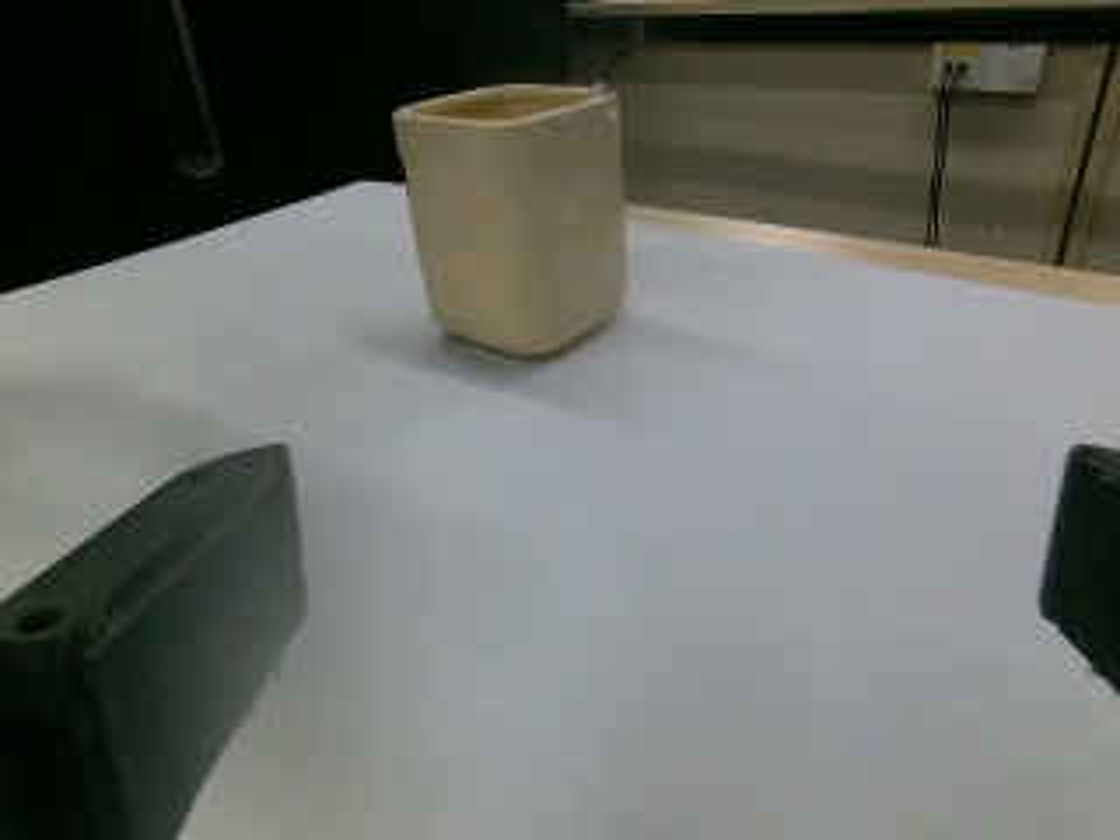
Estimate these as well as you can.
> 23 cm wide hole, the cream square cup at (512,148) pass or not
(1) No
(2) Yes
2
